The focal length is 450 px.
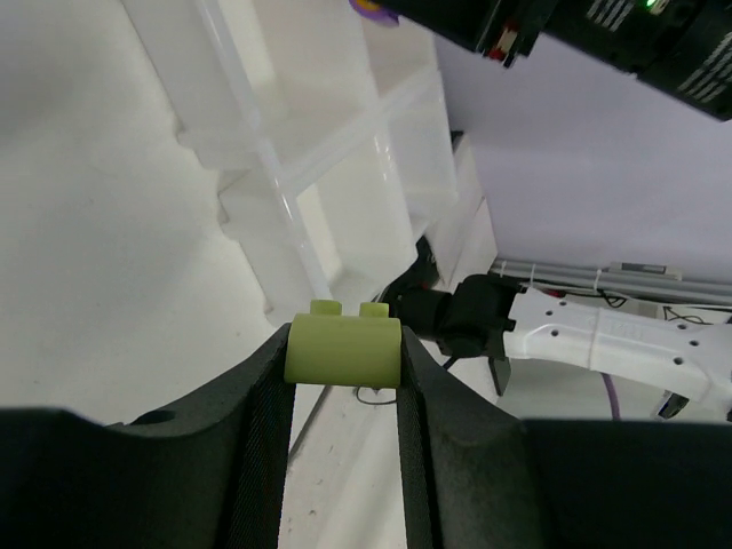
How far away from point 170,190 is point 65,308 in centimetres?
9.6

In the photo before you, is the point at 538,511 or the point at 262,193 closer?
the point at 538,511

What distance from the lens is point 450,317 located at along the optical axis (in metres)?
0.474

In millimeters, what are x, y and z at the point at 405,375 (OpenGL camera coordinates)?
(10, -25, -112)

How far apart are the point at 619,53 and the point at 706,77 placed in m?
0.038

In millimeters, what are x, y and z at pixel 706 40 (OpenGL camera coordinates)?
(148, 102, -192)

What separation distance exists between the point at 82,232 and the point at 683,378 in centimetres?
47.0

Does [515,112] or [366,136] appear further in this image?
[515,112]

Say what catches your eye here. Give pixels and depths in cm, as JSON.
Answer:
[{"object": "lime brick", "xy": [344, 349], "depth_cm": 12.5}]

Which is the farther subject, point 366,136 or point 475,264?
point 475,264

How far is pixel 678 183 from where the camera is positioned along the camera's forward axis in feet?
1.920

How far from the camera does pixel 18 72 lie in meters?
0.220

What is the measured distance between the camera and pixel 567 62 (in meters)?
0.517

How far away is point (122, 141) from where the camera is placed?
0.266 metres

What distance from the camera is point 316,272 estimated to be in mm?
310

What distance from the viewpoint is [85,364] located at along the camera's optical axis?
26.3 centimetres

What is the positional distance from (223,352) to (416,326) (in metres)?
0.237

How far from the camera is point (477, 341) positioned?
0.464m
